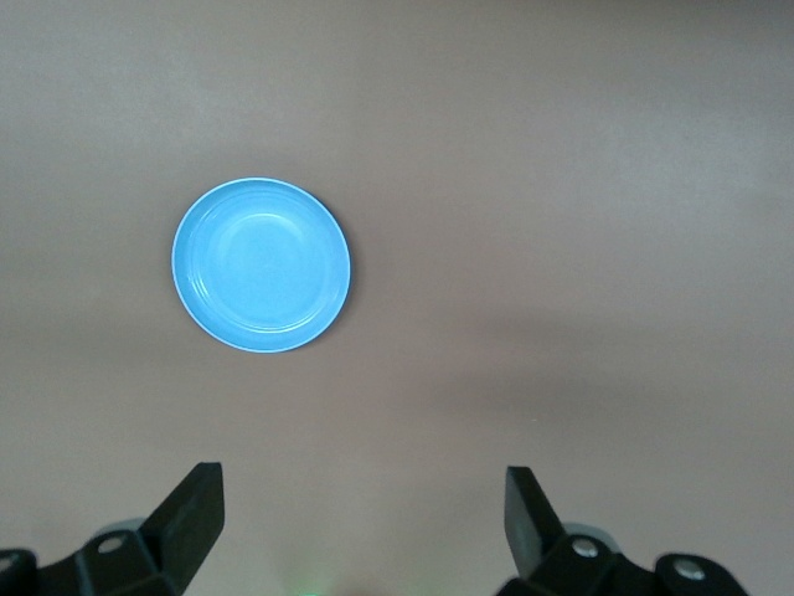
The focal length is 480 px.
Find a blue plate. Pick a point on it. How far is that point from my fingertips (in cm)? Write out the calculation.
Where the fingertips would meet: pixel (368, 474), depth ≈ 16.4 cm
Blue plate: pixel (261, 257), depth ≈ 54.8 cm
Ahead = object depth - fingertip depth = 54.8 - 16.4 = 38.4 cm
Right of the fingertips ≈ -14.8 cm
Down from the fingertips ≈ -10.8 cm
Straight-line distance = √(ahead² + right² + down²) = √(38.4² + (-14.8)² + (-10.8)²) = 42.5 cm
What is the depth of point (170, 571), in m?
0.116
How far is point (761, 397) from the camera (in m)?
0.606
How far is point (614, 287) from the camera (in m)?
0.575
